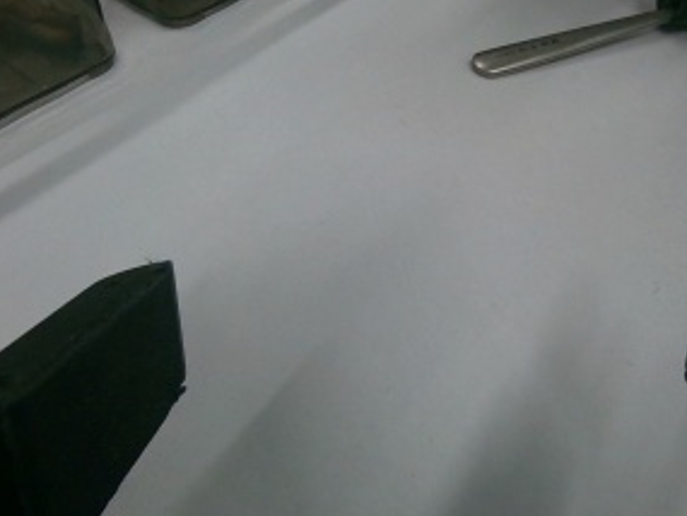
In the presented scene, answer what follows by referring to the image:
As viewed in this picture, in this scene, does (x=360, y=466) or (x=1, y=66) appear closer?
(x=360, y=466)

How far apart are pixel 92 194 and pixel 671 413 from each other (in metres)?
0.16

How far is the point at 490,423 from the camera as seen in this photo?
11.7 centimetres

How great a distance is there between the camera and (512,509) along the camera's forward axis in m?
0.11

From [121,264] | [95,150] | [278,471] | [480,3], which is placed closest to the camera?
[278,471]

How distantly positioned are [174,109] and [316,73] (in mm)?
51

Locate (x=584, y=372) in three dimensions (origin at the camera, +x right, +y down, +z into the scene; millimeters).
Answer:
(60, 28, 124)

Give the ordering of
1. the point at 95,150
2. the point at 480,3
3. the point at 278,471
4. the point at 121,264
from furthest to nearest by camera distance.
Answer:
the point at 480,3 > the point at 95,150 > the point at 121,264 > the point at 278,471

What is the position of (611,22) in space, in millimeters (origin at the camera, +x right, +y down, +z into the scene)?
(112, -98, 205)

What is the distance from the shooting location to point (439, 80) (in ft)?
0.62

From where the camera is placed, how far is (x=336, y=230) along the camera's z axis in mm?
148

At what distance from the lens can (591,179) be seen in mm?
162

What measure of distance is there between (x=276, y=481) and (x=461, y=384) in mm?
46

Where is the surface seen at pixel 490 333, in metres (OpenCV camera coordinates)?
(0.037, 0.019, 0.130)

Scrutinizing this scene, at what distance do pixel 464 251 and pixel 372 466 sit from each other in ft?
0.21

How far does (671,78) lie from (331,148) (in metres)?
0.14

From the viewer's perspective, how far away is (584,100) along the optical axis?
185mm

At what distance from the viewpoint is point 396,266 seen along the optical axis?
0.14 meters

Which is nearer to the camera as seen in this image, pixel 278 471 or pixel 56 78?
pixel 278 471

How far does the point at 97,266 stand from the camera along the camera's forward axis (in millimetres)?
139

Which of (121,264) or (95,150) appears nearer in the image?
(121,264)

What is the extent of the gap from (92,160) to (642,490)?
169 millimetres

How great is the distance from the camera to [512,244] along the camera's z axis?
0.479ft
